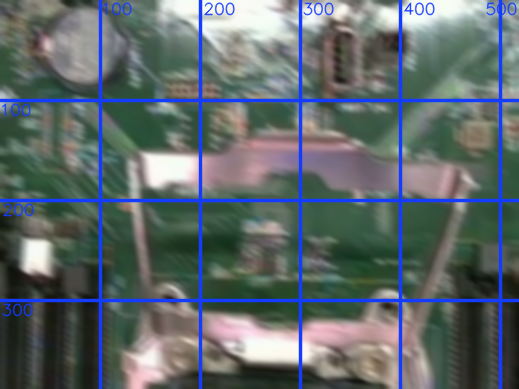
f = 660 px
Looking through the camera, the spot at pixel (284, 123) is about 17 centimeters away.
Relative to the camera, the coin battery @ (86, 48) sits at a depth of 16 centimeters.
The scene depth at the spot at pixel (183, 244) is 17 centimeters.
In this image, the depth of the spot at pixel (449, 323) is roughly 17 centimeters.
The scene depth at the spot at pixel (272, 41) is 17 centimeters.
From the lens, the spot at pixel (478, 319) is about 17 centimeters away.
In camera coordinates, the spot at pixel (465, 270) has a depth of 17 centimeters.
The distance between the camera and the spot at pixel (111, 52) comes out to 16 centimeters.
